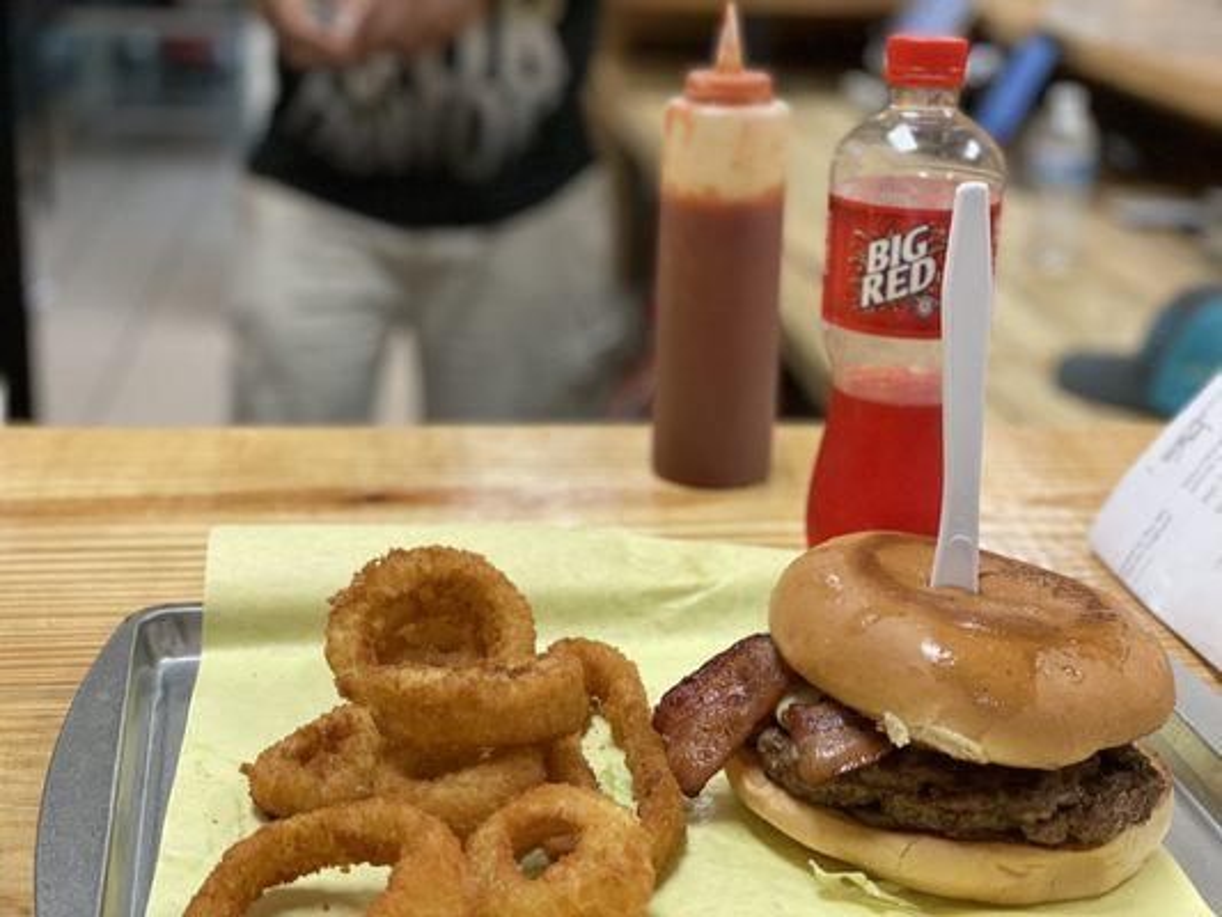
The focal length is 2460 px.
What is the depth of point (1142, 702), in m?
0.74
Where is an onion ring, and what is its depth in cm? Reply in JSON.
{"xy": [379, 771], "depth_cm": 75.5}
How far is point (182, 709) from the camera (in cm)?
83.5
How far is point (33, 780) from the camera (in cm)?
77.3
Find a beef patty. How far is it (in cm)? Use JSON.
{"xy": [982, 796], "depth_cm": 73.5}
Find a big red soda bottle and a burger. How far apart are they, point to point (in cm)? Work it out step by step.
Big red soda bottle: at (895, 296), depth ≈ 86.1 cm
Burger: at (938, 725), depth ≈ 73.1 cm
Difference in the image plane ≈ 13.6 cm
Depth difference = 86.1 - 73.1 = 13.0 cm
Total distance = √(difference in the image plane² + depth difference²) = √(13.6² + 13.0²) = 18.8 cm
